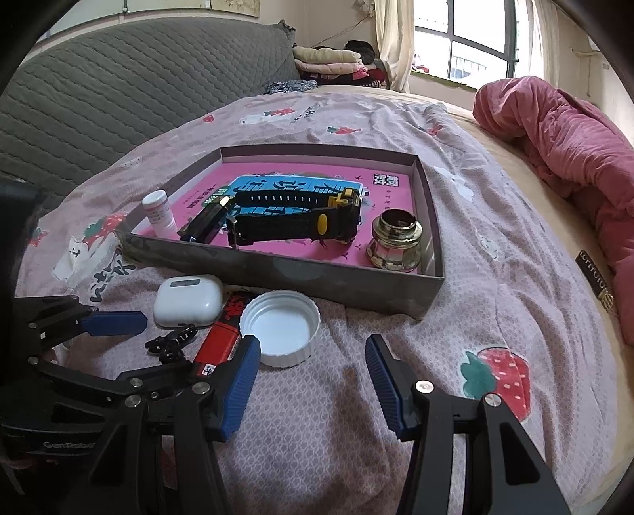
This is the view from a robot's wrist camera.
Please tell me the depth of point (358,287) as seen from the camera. 148 mm
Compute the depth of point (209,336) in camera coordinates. 145 mm
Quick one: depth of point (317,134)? 422 mm
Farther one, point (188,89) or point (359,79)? Point (359,79)
